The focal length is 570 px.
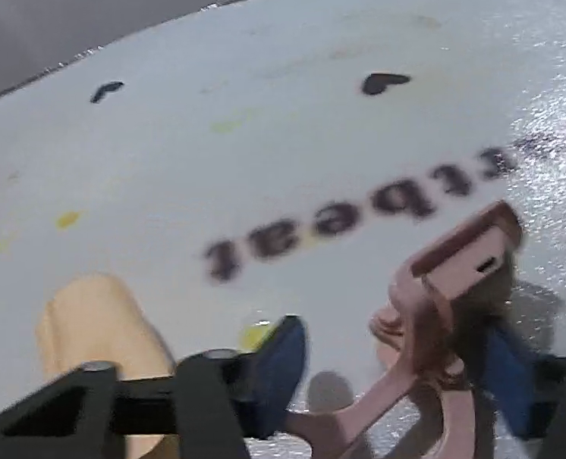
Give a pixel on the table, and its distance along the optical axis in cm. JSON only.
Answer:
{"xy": [320, 116], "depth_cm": 29.9}

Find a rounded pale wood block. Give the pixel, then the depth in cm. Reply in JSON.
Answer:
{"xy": [100, 328], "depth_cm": 18.3}

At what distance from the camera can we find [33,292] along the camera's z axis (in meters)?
0.25

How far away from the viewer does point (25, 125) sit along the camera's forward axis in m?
0.43

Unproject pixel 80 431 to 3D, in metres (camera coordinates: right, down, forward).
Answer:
(-0.032, 0.031, 0.080)

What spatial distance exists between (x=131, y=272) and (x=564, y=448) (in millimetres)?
206

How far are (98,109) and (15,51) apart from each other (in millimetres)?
817

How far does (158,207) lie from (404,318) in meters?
0.17

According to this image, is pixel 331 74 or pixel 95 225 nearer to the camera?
pixel 95 225

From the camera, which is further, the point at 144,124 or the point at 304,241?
the point at 144,124

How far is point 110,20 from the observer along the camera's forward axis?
1.04 meters

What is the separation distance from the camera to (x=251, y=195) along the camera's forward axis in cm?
26.2

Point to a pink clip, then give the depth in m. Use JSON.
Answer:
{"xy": [434, 328], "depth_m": 0.133}

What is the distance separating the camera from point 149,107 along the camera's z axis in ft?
1.22

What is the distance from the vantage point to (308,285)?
0.21 m

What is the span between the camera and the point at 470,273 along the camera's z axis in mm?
136

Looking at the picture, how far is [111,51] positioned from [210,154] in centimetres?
26.3

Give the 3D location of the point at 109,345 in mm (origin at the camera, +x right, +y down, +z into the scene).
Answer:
(-57, 37, 176)

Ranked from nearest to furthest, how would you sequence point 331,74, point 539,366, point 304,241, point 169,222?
point 539,366 → point 304,241 → point 169,222 → point 331,74

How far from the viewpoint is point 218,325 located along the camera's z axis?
0.21 m
